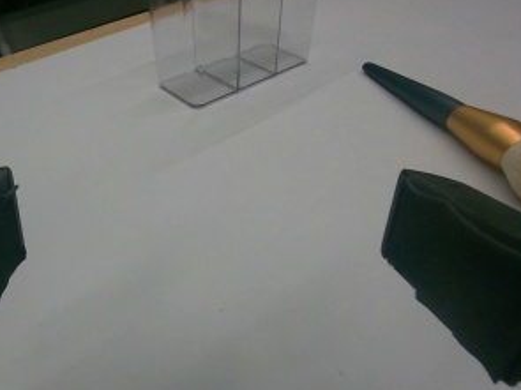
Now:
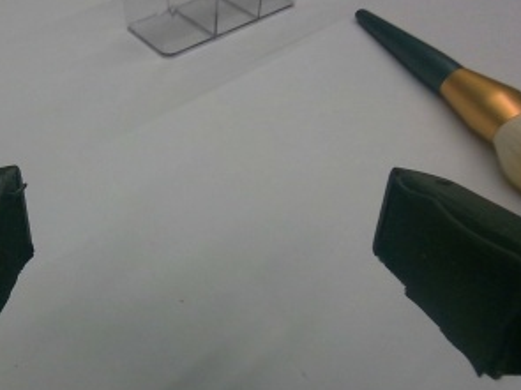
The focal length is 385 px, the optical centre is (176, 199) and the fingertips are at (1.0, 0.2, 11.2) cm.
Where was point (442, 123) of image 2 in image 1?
[451, 153]
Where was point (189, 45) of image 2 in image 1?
[215, 97]
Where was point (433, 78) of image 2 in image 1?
[438, 115]
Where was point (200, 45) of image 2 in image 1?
[224, 97]
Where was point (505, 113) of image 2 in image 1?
[509, 140]
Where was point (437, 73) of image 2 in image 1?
[441, 111]
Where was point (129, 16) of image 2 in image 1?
[162, 76]
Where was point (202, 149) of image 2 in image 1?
[230, 182]
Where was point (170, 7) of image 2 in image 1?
[197, 68]
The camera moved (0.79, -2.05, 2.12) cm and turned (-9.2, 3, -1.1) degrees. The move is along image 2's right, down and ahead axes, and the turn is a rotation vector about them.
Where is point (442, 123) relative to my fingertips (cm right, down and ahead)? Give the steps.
In image 1: (451, 153)
Lens distortion: small
With the camera's turn undone = (451, 153) rotated by (9.2, -3, 1.1) degrees = (431, 97)
Parallax in y = 97 - 123 = -26 px
Pixels from centre = 97 - 199 = -102 px
Depth = (focal length * move down - pixels from centre * move ahead) / parallax = (385 * (-2.05) - (-102) * 2.12) / (-26) = (-789.25 - (-216.24)) / (-26) = -573.01 / (-26) = 22.0 cm
Right of the camera = (x - centre x) * depth / focal length = (442 - 176) * 22.0 / 385 = 15.2 cm
Down from the camera = (y - centre y) * depth / focal length = (123 - 199) * 22.0 / 385 = -4.3 cm
From the fingertips = (right, down, depth) - fingertips = (15.2, -4.3, 22.0) - (1.0, 0.2, 11.2) = (14.2, -4.5, 10.8) cm
Between the fingers? no
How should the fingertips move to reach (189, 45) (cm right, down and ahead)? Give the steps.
In image 1: (215, 97)
Lens distortion: small
With the camera's turn undone = (215, 97) rotated by (9.2, -3, 1.1) degrees = (199, 29)
Parallax in y = 29 - 45 = -16 px
Pixels from centre = 29 - 199 = -170 px
Depth = (focal length * move down - pixels from centre * move ahead) / parallax = (385 * (-2.05) - (-170) * 2.12) / (-16) = (-789.25 - (-360.4)) / (-16) = -428.85 / (-16) = 26.8 cm
Right of the camera = (x - centre x) * depth / focal length = (189 - 176) * 26.8 / 385 = 0.9 cm
Down from the camera = (y - centre y) * depth / focal length = (45 - 199) * 26.8 / 385 = -10.7 cm
From the fingertips = (right, down, depth) - fingertips = (0.9, -10.7, 26.8) - (1.0, 0.2, 11.2) = (-0.1, -10.9, 15.6) cm
Between the fingers? no
